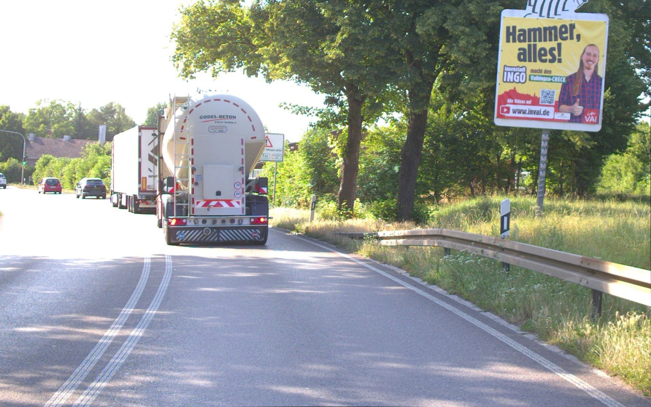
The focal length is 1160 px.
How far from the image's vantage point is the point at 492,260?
1798 cm

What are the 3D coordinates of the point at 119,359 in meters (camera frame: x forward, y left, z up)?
(10.27, 1.80, -1.41)

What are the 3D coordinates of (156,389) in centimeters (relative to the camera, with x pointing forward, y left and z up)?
(892, 128, -145)

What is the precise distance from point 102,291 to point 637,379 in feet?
30.9

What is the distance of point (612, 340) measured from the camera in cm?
1032

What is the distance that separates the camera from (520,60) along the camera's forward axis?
27556 mm

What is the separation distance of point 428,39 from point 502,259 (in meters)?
14.0

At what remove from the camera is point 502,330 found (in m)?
12.5

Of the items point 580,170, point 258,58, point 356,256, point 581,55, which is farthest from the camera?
point 580,170

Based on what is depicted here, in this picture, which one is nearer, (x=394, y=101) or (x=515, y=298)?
(x=515, y=298)

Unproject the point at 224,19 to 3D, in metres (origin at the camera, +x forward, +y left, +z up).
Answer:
(33.48, 2.85, 5.16)

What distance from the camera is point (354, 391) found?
8.71m

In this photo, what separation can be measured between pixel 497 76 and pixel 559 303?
1572 cm

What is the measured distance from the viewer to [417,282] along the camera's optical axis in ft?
60.7

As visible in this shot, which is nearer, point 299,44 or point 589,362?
point 589,362

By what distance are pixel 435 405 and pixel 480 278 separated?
7.49 metres

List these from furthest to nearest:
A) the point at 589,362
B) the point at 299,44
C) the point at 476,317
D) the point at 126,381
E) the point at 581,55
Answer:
the point at 299,44
the point at 581,55
the point at 476,317
the point at 589,362
the point at 126,381

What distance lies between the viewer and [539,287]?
14110 mm

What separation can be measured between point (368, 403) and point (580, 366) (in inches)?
101

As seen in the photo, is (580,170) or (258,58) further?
(580,170)

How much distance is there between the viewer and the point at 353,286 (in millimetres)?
17605

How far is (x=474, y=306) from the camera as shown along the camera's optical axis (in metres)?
14.8

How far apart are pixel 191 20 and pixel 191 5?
0.68 m
